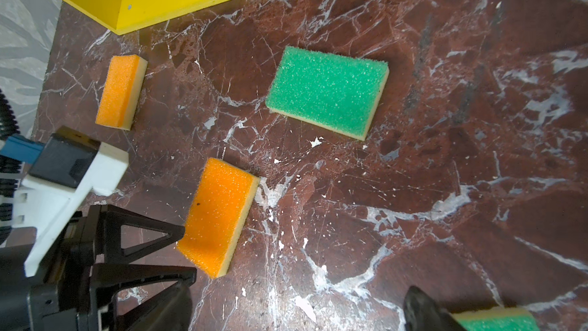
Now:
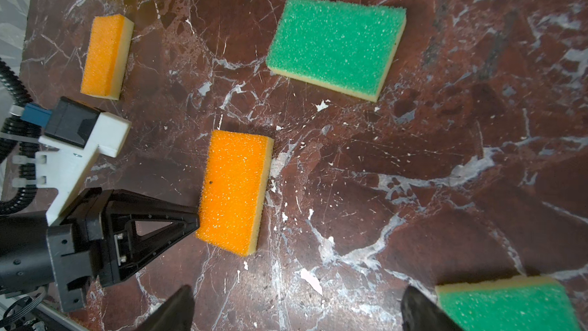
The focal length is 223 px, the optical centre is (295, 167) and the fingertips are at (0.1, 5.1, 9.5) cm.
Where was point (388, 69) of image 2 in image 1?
[374, 112]
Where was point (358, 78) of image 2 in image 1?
[347, 121]
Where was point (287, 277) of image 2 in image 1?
[283, 304]
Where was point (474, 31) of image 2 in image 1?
[448, 81]
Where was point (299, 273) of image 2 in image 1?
[294, 301]
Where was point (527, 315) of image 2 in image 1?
out of view
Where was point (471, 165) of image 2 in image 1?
[450, 201]
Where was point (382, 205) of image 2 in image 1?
[371, 236]
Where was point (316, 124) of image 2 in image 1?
[310, 159]
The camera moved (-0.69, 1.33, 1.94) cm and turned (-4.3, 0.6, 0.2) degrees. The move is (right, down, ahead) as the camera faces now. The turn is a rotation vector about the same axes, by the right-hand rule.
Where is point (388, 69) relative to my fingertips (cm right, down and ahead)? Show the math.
Same point in image 1: (374, 112)
Lens distortion: small, but non-square pixels can throw off triangulation
Depth by eye ≈ 19.4 cm
Right of the camera ≈ 8.1 cm
Down from the camera ≈ -8.0 cm
From the fingertips = (right, down, depth) - fingertips = (8.1, -8.0, 19.4) - (0.1, 5.1, 9.5) = (8.0, -13.1, 9.9) cm
Between the fingers? no
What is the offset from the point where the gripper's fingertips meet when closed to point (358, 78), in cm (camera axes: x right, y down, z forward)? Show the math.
Same point in image 1: (347, 121)
Lens distortion: small, but non-square pixels can throw off triangulation
Depth by eye ≈ 19.1 cm
Right of the camera ≈ 5.4 cm
Down from the camera ≈ -7.1 cm
From the fingertips = (right, down, depth) - fingertips = (5.4, -7.1, 19.1) - (0.1, 5.1, 9.5) = (5.3, -12.2, 9.6) cm
Between the fingers? no
